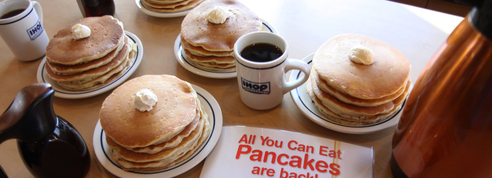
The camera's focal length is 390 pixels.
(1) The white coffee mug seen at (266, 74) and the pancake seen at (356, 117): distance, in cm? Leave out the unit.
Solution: 14.7
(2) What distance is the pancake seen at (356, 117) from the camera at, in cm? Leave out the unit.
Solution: 57.9
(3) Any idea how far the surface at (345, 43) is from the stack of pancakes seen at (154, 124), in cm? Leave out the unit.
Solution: 31.9
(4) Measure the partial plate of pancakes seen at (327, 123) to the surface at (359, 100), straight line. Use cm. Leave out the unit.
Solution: 6.1
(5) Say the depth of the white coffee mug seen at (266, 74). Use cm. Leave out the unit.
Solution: 57.5
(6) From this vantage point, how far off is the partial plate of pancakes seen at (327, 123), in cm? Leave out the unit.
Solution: 58.8
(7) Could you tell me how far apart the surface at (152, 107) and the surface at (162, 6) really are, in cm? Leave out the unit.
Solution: 34.7
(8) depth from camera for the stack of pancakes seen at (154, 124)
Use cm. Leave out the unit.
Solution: 54.2
